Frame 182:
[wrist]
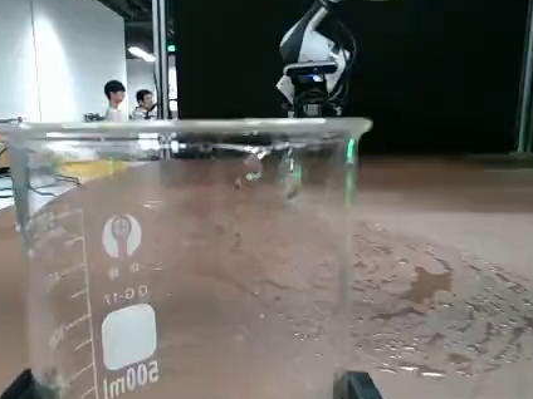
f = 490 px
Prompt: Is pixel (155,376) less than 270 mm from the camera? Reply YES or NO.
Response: YES

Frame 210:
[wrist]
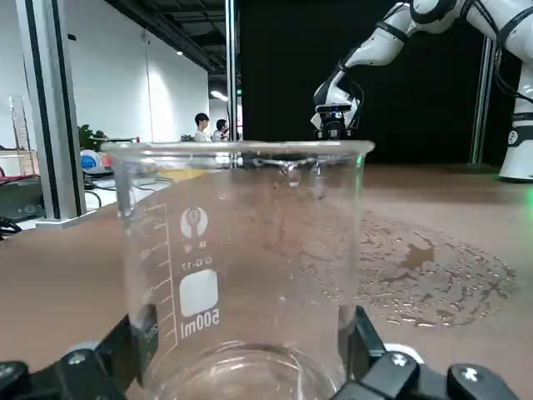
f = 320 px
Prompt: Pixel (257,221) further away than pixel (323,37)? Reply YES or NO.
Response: NO

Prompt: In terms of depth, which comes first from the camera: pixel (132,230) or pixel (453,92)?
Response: Pretty sure it's pixel (132,230).

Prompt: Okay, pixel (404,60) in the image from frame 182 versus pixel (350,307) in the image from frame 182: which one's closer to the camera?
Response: Pixel (350,307) in the image from frame 182 is in front.

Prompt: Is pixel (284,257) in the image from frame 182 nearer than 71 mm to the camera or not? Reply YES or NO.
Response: NO

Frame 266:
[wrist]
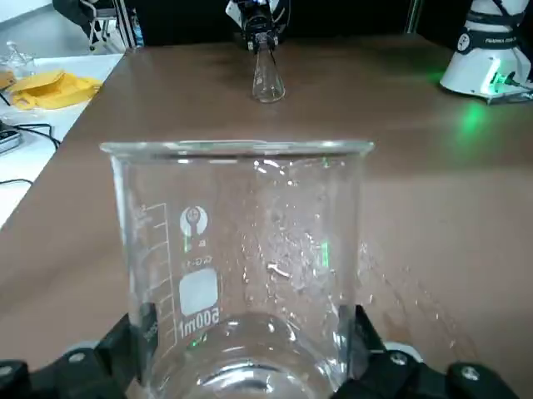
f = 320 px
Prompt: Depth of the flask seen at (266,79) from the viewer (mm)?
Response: Estimated at 816 mm.

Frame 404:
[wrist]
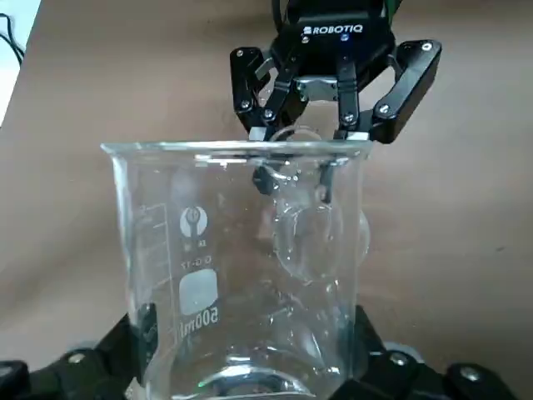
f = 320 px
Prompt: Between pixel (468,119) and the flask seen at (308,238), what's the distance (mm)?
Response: Close to 327 mm.

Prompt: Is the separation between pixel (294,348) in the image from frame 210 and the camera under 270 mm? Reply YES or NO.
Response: YES

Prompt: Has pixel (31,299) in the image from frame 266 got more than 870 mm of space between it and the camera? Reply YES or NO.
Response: NO

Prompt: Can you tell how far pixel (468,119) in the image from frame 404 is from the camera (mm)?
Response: About 422 mm from the camera.

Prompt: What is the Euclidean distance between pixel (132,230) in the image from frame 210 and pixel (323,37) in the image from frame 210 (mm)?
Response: Somewhere around 1627 mm.

